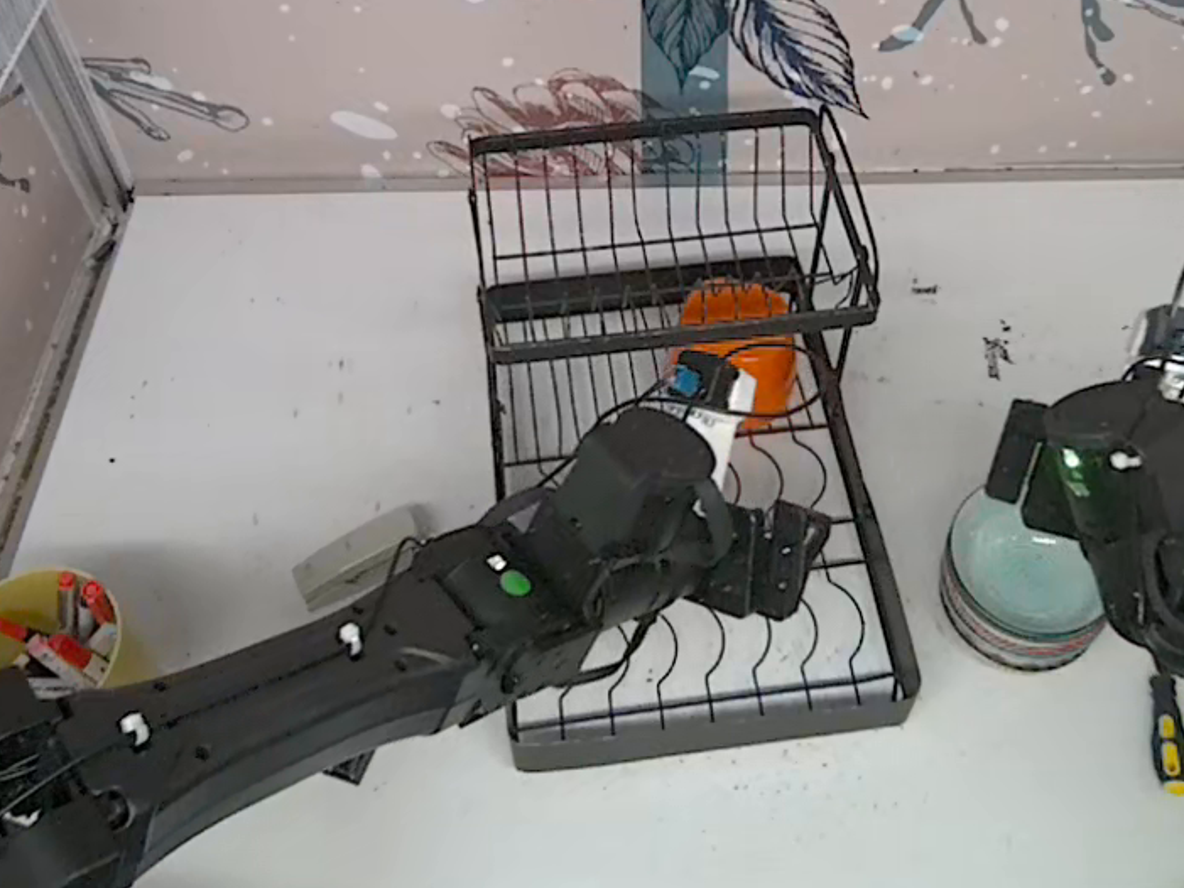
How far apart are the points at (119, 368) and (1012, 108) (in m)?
0.887
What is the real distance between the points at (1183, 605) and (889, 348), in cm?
54.8
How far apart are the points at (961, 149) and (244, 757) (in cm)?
98.0
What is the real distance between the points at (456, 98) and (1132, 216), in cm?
67.4
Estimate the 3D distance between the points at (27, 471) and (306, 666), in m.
0.695
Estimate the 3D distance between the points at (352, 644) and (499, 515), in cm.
13.2
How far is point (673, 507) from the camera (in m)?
0.614
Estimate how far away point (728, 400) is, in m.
0.726
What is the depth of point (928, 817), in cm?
84.8
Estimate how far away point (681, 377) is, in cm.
70.4
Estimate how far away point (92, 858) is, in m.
0.416
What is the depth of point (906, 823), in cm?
84.5
